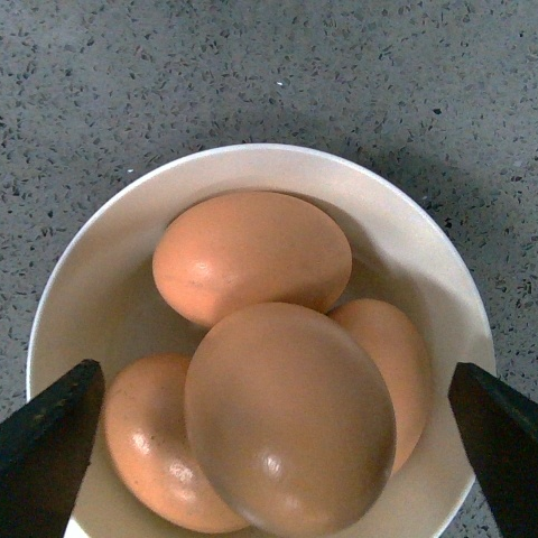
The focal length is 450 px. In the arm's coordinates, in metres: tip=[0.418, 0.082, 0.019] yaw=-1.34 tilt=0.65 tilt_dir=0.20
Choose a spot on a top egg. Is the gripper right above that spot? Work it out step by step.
Top egg: at (291, 417)
Going straight down, the gripper lands at: (267, 374)
Error right in the picture ≈ 0.002 m
Error up in the picture ≈ -0.006 m
Picture right, in the arm's axes = (cos(yaw), sin(yaw)) = (cos(-1.34), sin(-1.34)) = (0.229, -0.973)
Picture up, in the arm's axes = (-sin(yaw), cos(yaw)) = (0.973, 0.229)
Move = error right × picture right + error up × picture up = 0.002 × (0.229, -0.973) + (-0.006) × (0.973, 0.229) = (-0.005, -0.003) m
Goal = tip + move = (0.418, 0.082) + (-0.005, -0.003) = (0.413, 0.079) m
Distance to move = √((-0.005)² + (-0.003)²) = 0.006 m
Lined up (within 0.02 m)? 0.006 < 0.02, so yes
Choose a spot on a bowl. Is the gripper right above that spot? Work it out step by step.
Bowl: at (99, 246)
Going straight down, the gripper lands at: (267, 374)
Error right in the picture ≈ -0.043 m
Error up in the picture ≈ 0.031 m
Picture right, in the arm's axes = (cos(yaw), sin(yaw)) = (cos(-1.34), sin(-1.34)) = (0.229, -0.973)
Picture up, in the arm's axes = (-sin(yaw), cos(yaw)) = (0.973, 0.229)
Move = error right × picture right + error up × picture up = -0.043 × (0.229, -0.973) + 0.031 × (0.973, 0.229) = (0.020, 0.049) m
Goal = tip + move = (0.418, 0.082) + (0.020, 0.049) = (0.438, 0.131) m
Distance to move = √(0.020² + 0.049²) = 0.053 m
Lined up (within 0.02 m)? 0.053 ≥ 0.02, so no
